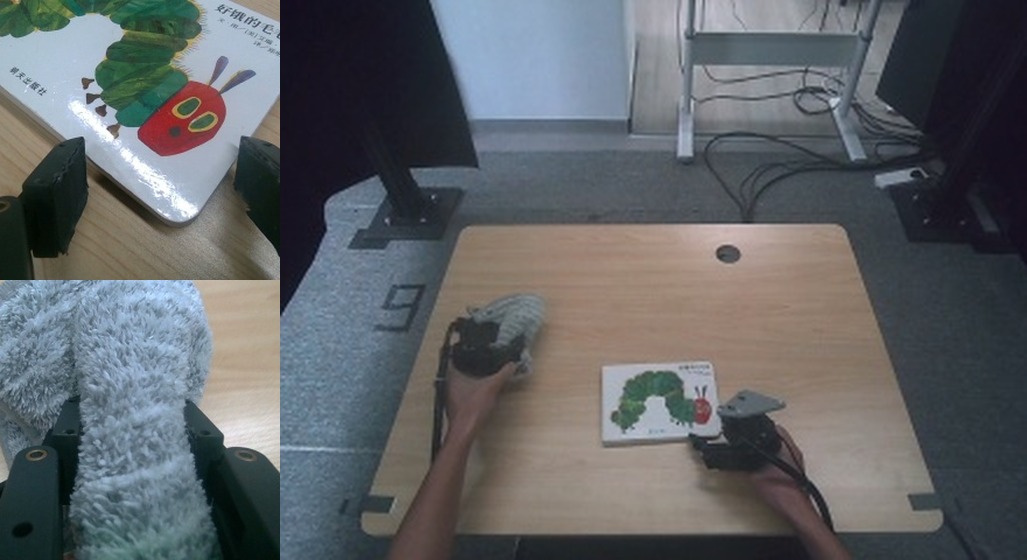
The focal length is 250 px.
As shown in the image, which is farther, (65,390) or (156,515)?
(65,390)

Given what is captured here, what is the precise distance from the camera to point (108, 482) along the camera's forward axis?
2.56 inches

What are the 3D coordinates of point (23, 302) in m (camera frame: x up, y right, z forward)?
(0.043, -0.042, 0.088)

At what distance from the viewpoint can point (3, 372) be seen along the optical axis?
90 mm

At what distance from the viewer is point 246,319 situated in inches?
7.99

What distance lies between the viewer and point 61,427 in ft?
0.261

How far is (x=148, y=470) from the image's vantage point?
0.219 feet

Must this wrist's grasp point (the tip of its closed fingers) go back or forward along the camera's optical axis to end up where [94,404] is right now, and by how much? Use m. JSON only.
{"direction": "back", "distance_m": 0.036}

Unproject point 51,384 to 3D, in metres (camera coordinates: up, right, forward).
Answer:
(0.014, -0.035, 0.097)

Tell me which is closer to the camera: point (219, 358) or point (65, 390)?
point (65, 390)

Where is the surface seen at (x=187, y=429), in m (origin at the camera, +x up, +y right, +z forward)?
(-0.003, 0.015, 0.082)

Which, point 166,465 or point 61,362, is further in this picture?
point 61,362

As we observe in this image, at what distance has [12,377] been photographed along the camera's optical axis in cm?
9.1

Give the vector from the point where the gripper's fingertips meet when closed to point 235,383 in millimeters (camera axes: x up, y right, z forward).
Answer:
(32, 65, 60)

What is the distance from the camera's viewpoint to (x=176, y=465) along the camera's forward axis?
2.74 inches

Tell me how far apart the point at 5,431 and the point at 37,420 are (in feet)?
0.076

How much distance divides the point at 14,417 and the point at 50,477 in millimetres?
50

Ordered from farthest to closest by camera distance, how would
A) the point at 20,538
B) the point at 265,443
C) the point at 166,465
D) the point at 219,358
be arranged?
the point at 219,358 > the point at 265,443 > the point at 166,465 > the point at 20,538

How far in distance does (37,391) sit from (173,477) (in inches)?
2.43

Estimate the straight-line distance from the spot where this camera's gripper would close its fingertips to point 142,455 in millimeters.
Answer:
45

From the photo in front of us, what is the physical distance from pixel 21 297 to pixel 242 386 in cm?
14.1

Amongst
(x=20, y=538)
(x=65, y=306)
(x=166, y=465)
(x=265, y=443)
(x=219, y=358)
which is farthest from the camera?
(x=219, y=358)

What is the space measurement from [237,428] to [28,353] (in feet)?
0.407

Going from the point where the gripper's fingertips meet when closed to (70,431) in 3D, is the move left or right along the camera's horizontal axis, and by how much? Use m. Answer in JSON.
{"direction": "left", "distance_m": 0.018}

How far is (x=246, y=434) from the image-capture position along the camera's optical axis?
15.8cm

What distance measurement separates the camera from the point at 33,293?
8.8cm

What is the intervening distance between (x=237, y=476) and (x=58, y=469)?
0.047 metres
